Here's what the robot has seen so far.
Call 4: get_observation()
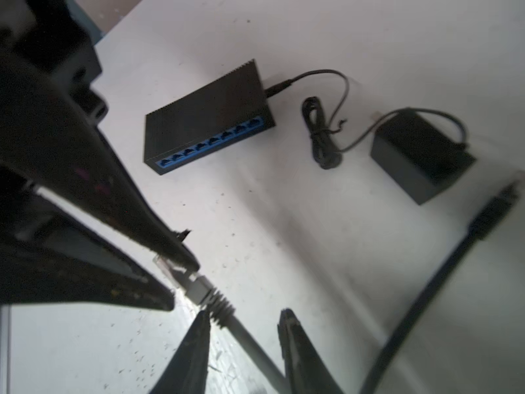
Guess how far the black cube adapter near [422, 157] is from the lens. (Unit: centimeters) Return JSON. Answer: {"answer_cm": 13.7}
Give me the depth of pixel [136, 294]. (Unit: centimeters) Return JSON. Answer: {"answer_cm": 8.0}
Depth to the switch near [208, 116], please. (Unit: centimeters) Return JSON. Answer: {"answer_cm": 21.7}
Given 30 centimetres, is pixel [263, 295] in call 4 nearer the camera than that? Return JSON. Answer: {"answer": true}
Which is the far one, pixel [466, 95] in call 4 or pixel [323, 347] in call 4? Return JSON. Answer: {"answer": "pixel [466, 95] in call 4"}
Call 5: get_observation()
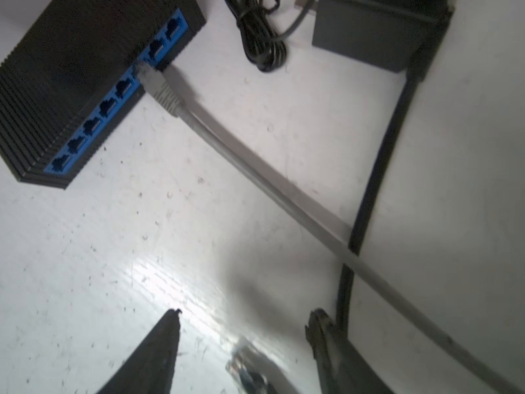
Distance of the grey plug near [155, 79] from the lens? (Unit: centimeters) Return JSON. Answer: {"answer_cm": 11.9}
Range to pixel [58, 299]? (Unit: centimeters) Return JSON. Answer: {"answer_cm": 13.6}
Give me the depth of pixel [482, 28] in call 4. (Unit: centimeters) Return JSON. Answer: {"answer_cm": 19.4}
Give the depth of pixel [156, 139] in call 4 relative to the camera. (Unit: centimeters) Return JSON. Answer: {"answer_cm": 22.6}
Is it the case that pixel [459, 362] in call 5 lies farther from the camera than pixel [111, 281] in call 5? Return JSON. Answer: {"answer": false}
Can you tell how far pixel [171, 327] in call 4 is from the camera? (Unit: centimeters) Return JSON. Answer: {"answer_cm": 17.8}
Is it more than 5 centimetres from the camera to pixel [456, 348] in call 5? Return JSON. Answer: {"answer": true}
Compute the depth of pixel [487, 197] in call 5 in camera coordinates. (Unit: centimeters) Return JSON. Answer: {"answer_cm": 11.6}
